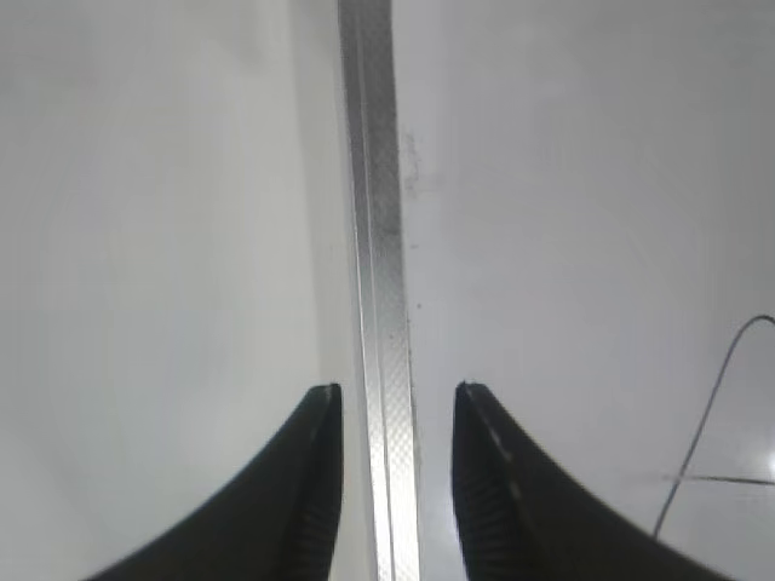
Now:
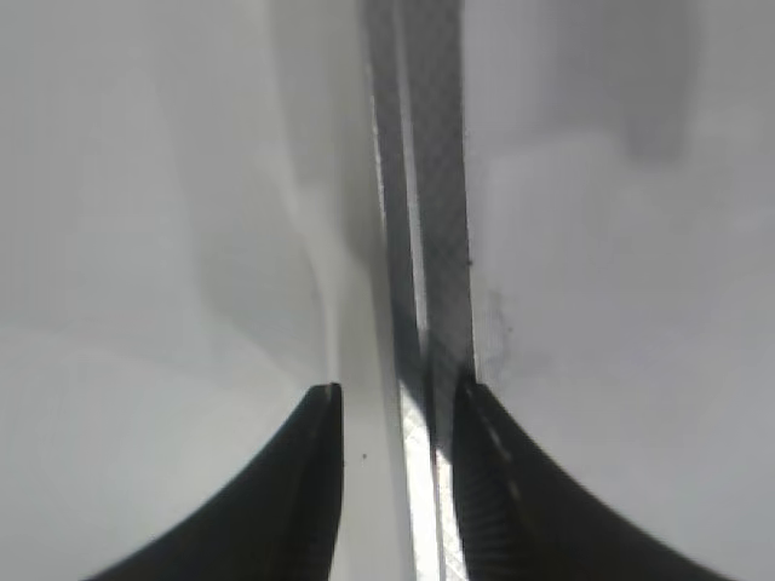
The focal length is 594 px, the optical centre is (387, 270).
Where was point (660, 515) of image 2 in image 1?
[528, 330]
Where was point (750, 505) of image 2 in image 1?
[589, 327]
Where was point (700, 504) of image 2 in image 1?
[555, 323]
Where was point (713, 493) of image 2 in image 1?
[563, 316]
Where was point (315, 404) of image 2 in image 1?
on the gripper
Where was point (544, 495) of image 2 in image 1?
on the gripper
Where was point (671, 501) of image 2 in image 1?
[535, 320]
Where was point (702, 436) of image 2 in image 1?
[552, 271]
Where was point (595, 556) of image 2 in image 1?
on the gripper
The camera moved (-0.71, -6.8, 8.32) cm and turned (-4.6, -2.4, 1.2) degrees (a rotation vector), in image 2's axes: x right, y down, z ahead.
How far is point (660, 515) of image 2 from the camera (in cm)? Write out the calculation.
Match in image 1: (528, 330)
Lens distortion: small
Without the rotation = (528, 330) rotated by (4.6, 2.4, -1.2) degrees = (555, 279)
Shift in y = 279 - 515 = -236 px
Pixels from centre = 279 - 270 = 9 px
Depth = (focal length * move down - pixels from centre * move ahead) / shift = (594 * (-6.8) - 9 * 8.32) / (-236) = (-4039.2 - 74.88) / (-236) = -4114.08 / (-236) = 17.4 cm
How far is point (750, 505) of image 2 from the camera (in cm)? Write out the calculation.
Match in image 1: (589, 327)
Lens distortion: small
Without the rotation = (589, 327) rotated by (4.6, 2.4, -1.2) degrees = (617, 275)
Shift in y = 275 - 505 = -230 px
Pixels from centre = 275 - 270 = 5 px
Depth = (focal length * move down - pixels from centre * move ahead) / shift = (594 * (-6.8) - 5 * 8.32) / (-230) = (-4039.2 - 41.6) / (-230) = -4080.8 / (-230) = 17.7 cm
